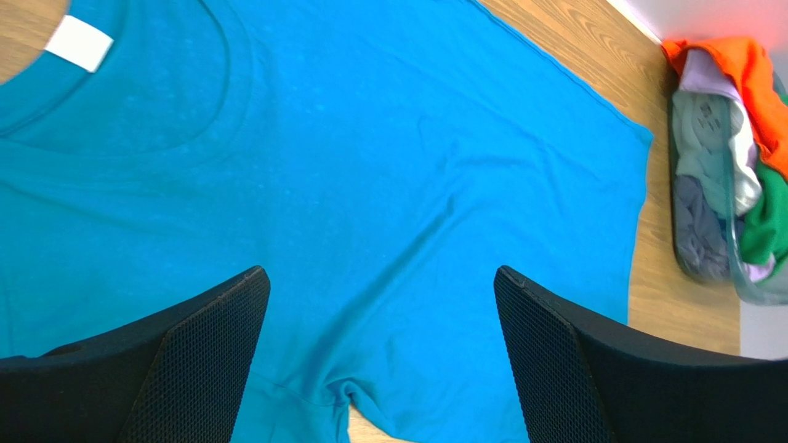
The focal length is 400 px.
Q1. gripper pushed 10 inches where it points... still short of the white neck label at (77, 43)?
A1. no

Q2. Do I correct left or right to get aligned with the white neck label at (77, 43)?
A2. left

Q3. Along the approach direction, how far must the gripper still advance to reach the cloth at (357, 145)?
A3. 0.188 metres

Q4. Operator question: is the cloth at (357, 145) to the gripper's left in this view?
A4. yes

